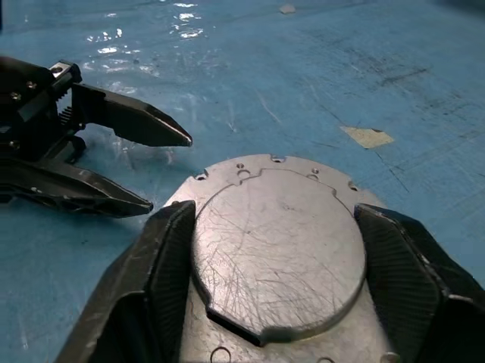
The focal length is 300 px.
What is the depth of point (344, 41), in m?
0.304
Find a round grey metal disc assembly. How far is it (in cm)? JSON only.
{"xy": [278, 293], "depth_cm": 8.0}
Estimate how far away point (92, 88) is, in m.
0.164
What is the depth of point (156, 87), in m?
0.249
